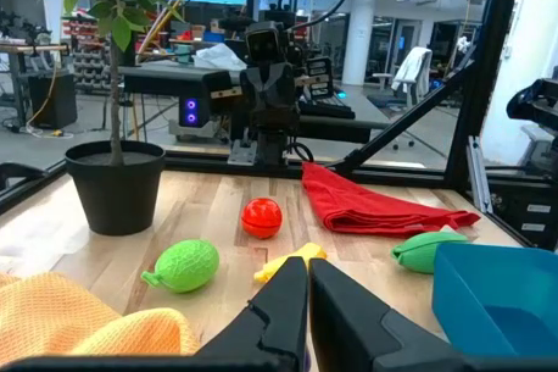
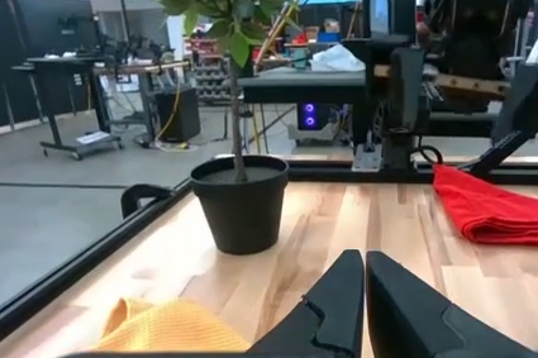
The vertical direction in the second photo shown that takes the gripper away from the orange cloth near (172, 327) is up.
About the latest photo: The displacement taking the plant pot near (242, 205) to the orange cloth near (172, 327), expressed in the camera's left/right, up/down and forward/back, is 27 mm left, 96 mm down and 148 mm back.
